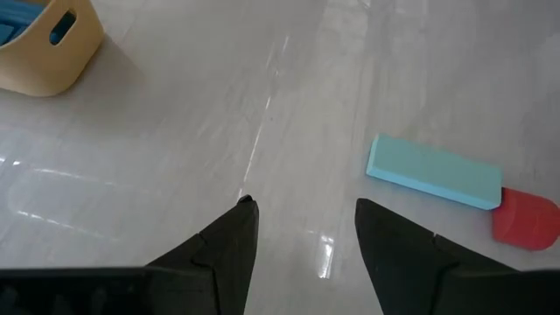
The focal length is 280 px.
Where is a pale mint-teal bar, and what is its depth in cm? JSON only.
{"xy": [407, 163], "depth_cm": 19.9}
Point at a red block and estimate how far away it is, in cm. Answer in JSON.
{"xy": [526, 217], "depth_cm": 18.3}
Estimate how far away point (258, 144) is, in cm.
21.8
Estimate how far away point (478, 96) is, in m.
0.242
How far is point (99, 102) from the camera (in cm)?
22.8
